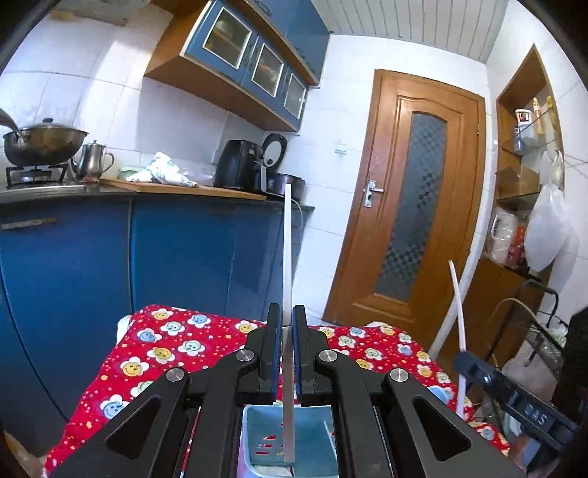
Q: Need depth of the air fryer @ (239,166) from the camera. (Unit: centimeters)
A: 108.1 cm
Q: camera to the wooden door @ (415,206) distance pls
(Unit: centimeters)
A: 126.3 cm
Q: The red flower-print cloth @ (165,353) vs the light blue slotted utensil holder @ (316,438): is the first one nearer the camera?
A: nope
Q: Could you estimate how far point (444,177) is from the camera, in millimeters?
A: 1149 mm
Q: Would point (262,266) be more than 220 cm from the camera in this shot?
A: nope
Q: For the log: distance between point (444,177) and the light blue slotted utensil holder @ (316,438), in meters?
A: 1.540 m
